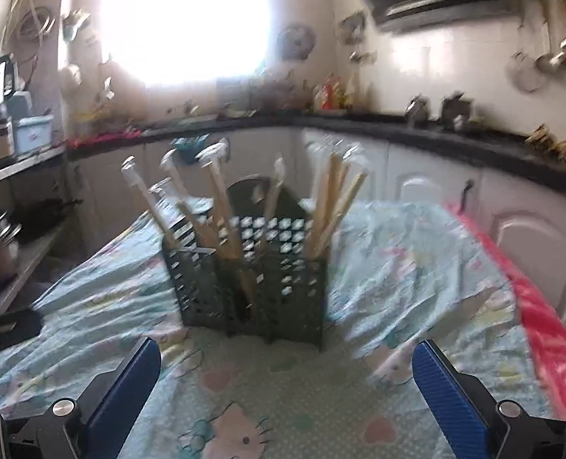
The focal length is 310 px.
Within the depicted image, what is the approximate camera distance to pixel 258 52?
199.1cm

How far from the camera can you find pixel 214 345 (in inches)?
12.53

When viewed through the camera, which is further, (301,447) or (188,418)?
(188,418)

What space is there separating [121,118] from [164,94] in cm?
34.2

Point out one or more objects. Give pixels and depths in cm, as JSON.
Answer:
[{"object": "cartoon-print tablecloth", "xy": [417, 268], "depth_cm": 44.7}, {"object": "dark green perforated utensil caddy", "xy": [254, 278], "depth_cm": 30.1}]

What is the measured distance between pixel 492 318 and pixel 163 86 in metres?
2.193

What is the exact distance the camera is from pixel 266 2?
1858 millimetres

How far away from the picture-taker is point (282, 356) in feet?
0.991

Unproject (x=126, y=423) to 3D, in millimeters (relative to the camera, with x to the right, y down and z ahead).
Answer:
(-46, 55, 70)

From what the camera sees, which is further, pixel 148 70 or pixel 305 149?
pixel 148 70

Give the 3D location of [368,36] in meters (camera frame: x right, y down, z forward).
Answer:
(0.548, -1.275, 1.708)

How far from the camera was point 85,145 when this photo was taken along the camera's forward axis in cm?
133.4

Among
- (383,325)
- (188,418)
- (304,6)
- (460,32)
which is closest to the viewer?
(188,418)

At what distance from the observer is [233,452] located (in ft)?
0.652

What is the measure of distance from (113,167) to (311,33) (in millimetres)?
1661

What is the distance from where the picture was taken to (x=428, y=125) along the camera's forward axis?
1210 millimetres

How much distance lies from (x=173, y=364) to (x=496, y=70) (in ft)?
4.725

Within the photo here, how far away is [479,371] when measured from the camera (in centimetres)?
25.0
